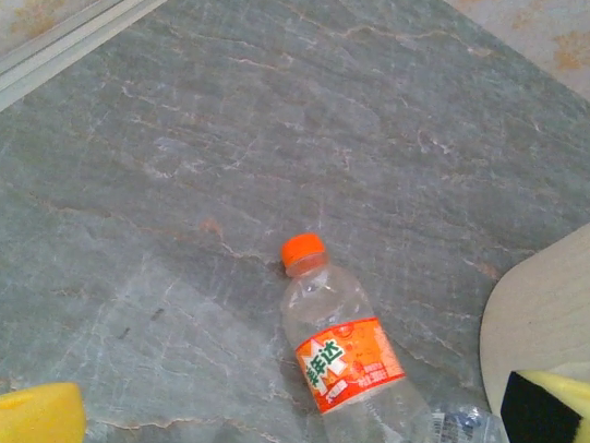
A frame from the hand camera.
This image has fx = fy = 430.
Prompt: What distance is the orange-label bottle from the camera at? In mm, please. A rough figure will do. Just the number.
Response: 247

Prompt: the orange-label bottle, width
In mm, please. A rough figure will do. Just the number.
Response: 55

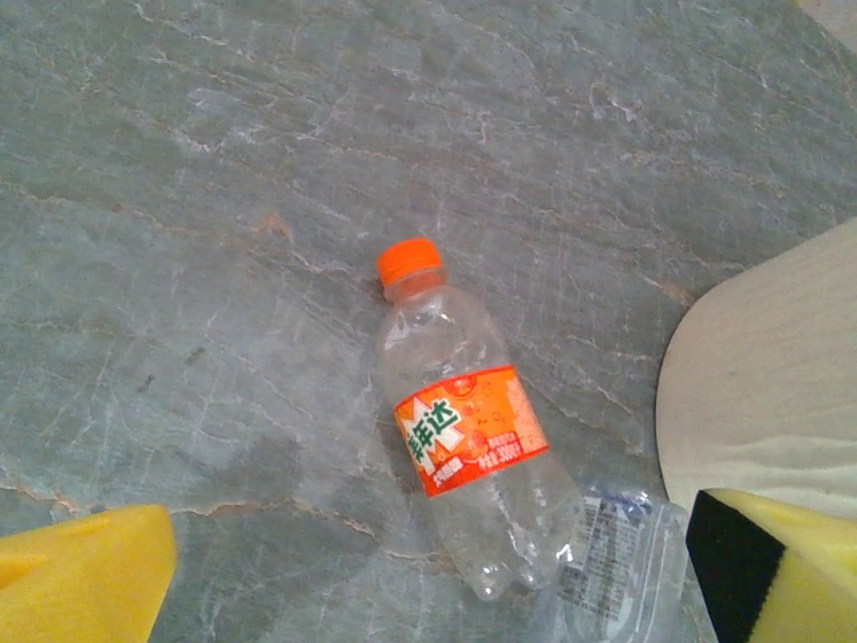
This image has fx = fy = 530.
Prompt: What distance is the orange-label bottle from the camera at? In mm, please. A rough figure will do. Just the number.
Response: 209

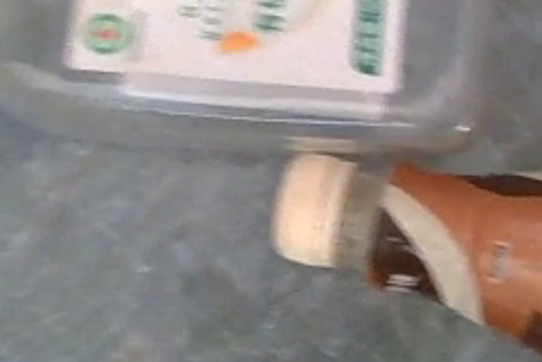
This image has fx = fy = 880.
Prompt: What distance is the cream cap at pixel <318, 181> from the camera at? In mm, please. A rough figure will do. Just the number.
Response: 247

